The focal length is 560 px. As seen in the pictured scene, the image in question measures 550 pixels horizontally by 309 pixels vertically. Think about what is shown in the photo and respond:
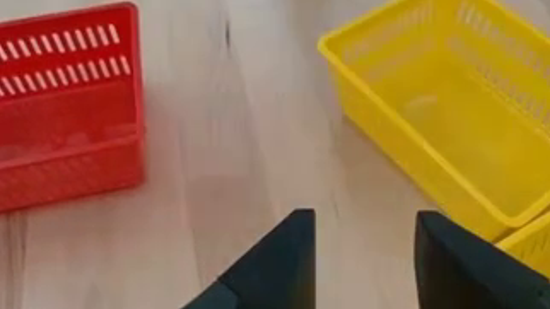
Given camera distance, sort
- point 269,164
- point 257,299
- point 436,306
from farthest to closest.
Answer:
point 269,164 > point 436,306 > point 257,299

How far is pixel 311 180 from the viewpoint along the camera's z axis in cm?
33.3

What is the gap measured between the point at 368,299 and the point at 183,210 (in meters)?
0.117

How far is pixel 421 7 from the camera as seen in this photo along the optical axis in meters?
0.355

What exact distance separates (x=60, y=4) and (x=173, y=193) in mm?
214

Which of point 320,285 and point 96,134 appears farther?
point 96,134

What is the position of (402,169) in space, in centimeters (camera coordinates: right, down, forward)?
(7.7, 0.9, 33.1)

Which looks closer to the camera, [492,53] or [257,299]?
[257,299]

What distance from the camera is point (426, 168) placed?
11.57 inches

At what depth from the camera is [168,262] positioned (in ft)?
1.005

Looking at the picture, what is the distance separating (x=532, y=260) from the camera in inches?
10.16

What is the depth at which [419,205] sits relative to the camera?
315mm

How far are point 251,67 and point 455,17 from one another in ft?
0.465

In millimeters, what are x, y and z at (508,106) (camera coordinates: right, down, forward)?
(152, -31, 352)

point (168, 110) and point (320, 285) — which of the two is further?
point (168, 110)

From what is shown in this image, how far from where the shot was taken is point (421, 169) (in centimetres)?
30.4

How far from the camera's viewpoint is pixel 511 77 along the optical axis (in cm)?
34.5

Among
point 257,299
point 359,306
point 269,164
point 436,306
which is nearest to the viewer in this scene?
point 257,299

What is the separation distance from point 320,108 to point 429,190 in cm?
9.5

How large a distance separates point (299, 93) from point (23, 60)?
0.178 metres

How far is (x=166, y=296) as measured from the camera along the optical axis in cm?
29.4

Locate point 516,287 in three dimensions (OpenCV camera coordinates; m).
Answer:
(0.033, 0.018, 0.073)

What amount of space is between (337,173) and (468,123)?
9.2 cm
